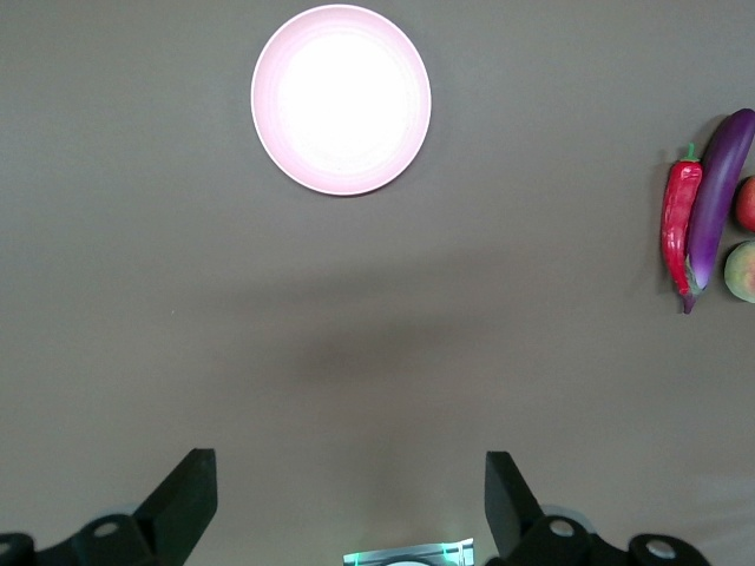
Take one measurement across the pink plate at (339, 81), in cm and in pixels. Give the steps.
True size ≈ 19.7 cm
Edge pixels: (251, 100), (429, 100)
Size in pixels = 429 - 251 = 178 px
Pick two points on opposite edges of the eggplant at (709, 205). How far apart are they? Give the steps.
True size ≈ 3.9 cm
Edge pixels: (695, 201), (728, 211)
Size in pixels = √((728 - 695)² + (211 - 201)²) = 34 px
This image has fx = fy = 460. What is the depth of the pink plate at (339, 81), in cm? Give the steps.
Depth = focal length · true size / size in pixels = 460 · 19.7 / 178 = 50.9 cm
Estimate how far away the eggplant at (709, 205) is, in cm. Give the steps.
Depth = focal length · true size / size in pixels = 460 · 3.9 / 34 = 52.8 cm
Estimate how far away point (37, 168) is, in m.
0.520
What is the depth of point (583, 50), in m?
0.518
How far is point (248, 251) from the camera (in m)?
0.554
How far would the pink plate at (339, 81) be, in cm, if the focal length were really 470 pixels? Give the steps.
Depth = focal length · true size / size in pixels = 470 · 19.7 / 178 = 52.0 cm
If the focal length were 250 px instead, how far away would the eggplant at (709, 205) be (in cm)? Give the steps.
Depth = focal length · true size / size in pixels = 250 · 3.9 / 34 = 28.7 cm
